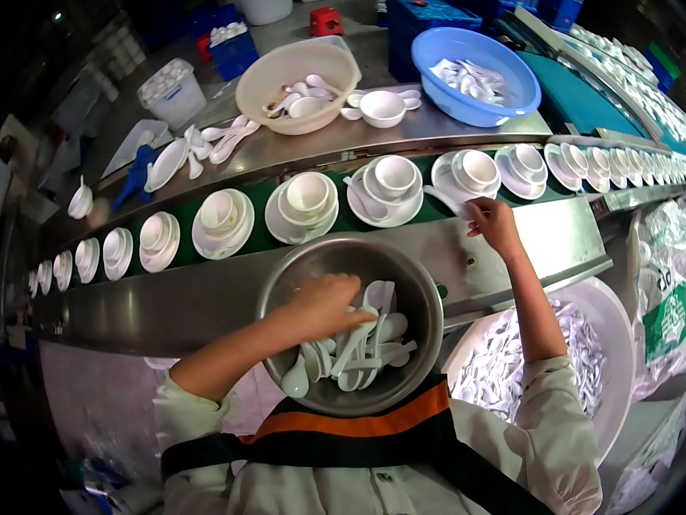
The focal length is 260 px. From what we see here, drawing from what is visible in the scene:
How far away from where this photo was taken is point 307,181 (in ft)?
1.651

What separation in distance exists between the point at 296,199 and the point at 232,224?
0.146 m

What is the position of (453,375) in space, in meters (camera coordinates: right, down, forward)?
(0.252, 0.275, 0.529)

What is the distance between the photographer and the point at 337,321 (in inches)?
11.80

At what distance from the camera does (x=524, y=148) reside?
45.5 centimetres

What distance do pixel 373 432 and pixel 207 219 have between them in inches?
18.78

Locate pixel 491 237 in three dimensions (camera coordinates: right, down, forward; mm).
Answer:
(222, -28, 350)

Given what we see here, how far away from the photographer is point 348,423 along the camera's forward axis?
0.258m

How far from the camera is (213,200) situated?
19.52 inches

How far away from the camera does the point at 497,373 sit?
2.354 ft

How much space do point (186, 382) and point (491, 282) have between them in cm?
51.0

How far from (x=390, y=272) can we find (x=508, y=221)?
0.203 m

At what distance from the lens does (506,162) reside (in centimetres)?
49.8

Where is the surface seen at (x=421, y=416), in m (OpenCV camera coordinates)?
(0.082, 0.171, 0.238)

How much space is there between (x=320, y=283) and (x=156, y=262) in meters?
0.465

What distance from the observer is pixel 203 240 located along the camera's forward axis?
20.40 inches

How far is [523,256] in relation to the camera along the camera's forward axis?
0.318 metres

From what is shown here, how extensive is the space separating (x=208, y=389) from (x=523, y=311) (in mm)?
440
